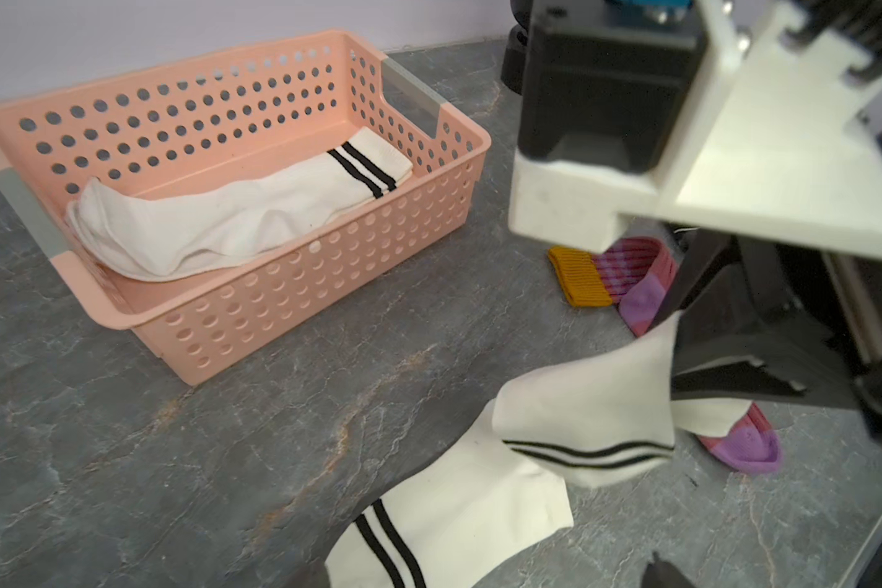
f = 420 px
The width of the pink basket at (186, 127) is 0.305 metres.
